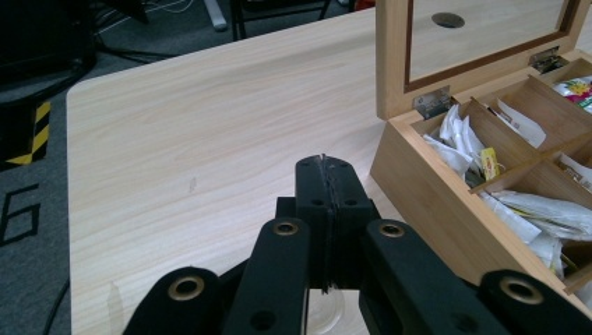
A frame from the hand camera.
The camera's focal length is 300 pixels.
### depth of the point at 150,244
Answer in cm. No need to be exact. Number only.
26

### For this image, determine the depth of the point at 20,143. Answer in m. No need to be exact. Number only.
1.15

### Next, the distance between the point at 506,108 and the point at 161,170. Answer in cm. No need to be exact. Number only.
33

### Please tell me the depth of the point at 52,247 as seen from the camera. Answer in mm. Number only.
905

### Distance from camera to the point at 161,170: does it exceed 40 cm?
No.

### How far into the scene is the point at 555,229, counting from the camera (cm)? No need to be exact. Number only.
19

